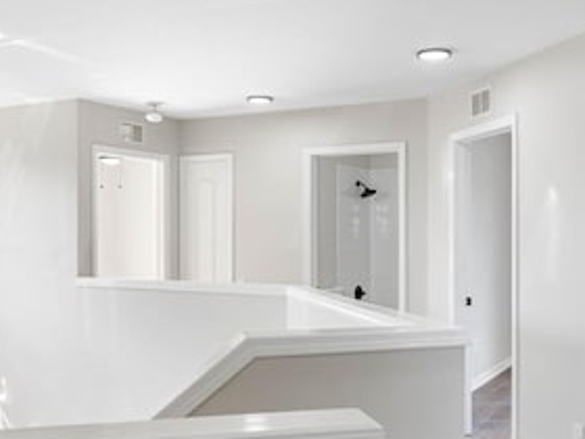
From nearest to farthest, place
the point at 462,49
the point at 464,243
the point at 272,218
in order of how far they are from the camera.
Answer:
the point at 462,49
the point at 464,243
the point at 272,218

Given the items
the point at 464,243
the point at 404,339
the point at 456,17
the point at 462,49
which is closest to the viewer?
the point at 404,339

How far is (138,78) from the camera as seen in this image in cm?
457

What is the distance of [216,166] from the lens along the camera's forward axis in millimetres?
6158

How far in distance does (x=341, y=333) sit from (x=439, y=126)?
123 inches

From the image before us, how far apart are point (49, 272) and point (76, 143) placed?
41.2 inches

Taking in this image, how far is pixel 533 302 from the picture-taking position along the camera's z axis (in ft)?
12.5

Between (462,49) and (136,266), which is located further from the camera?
(136,266)

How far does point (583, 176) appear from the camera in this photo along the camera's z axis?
3.36 m

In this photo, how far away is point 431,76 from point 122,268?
14.2ft

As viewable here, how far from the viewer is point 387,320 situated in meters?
2.77

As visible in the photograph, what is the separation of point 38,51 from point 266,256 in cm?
267

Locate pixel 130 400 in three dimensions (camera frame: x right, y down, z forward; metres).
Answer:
(-1.15, 1.29, 4.87)

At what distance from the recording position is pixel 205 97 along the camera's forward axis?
17.1 ft

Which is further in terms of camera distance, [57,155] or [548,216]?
[57,155]

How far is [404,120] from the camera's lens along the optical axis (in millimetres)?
5362

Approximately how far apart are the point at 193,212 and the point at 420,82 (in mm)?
2562

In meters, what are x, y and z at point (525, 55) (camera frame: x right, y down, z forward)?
(1.37, -0.96, 3.87)

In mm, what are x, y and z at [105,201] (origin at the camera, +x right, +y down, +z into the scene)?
(-2010, -194, 7390)

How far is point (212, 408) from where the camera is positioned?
225cm

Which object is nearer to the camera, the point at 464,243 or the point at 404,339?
the point at 404,339

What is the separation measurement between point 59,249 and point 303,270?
6.46 ft

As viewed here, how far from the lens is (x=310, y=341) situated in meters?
2.29
